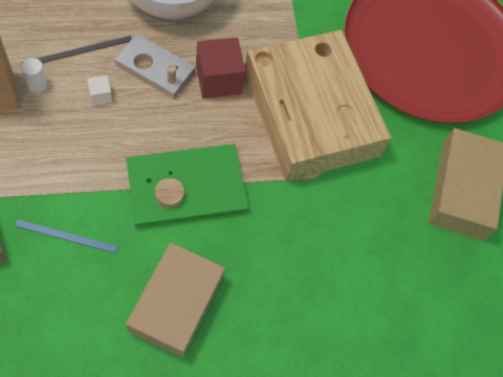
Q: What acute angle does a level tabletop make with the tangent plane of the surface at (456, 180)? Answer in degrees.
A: roughly 0 deg
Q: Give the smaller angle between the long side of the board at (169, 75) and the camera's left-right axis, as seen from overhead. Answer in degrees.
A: roughly 31 deg
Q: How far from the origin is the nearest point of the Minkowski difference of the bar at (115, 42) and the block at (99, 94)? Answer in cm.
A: roughly 5.7 centimeters
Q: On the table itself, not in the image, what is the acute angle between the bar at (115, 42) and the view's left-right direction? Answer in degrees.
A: roughly 21 deg
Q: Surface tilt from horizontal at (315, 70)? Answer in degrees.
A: roughly 0 deg
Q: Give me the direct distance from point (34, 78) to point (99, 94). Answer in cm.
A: roughly 8.2 centimeters
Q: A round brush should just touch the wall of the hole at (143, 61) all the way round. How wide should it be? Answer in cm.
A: roughly 2.6 centimeters
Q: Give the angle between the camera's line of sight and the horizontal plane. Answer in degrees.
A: roughly 64 deg
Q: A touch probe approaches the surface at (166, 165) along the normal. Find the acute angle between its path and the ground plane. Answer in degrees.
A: roughly 89 deg
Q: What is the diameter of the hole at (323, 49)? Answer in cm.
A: roughly 2.3 centimeters
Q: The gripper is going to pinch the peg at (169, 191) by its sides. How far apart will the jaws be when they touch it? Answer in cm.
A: roughly 3.4 centimeters
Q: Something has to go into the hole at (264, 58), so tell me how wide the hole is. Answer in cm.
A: roughly 2.4 centimeters
